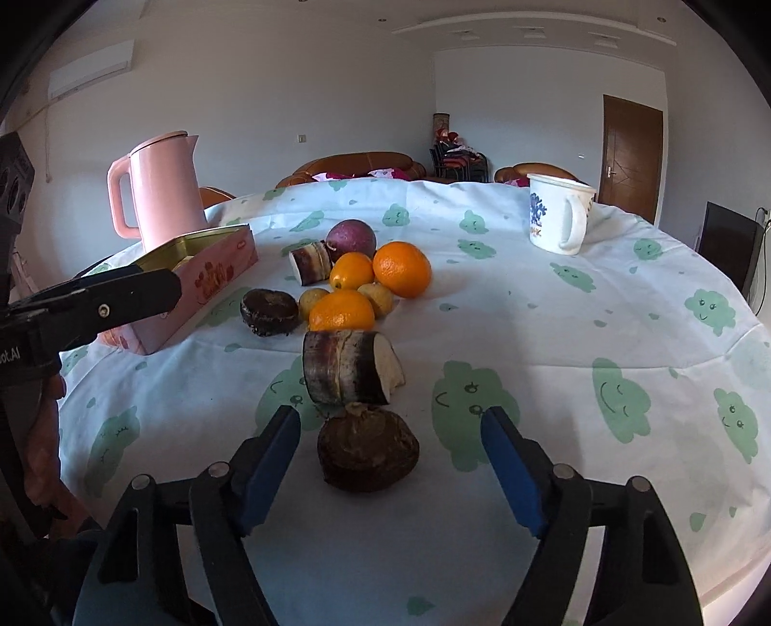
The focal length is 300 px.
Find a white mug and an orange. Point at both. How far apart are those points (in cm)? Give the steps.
White mug: pixel (560, 203), depth ≈ 29.2 cm
Orange: pixel (403, 268), depth ≈ 21.6 cm
Difference in the image plane ≈ 22.7 cm
Depth difference = 29.2 - 21.6 = 7.6 cm
Distance = √(difference in the image plane² + depth difference²) = √(22.7² + 7.6²) = 23.9 cm
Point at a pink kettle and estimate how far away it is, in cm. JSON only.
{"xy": [159, 168], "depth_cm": 32.7}
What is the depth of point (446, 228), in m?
0.415
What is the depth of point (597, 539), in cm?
7.5
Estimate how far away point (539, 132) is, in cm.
297.1
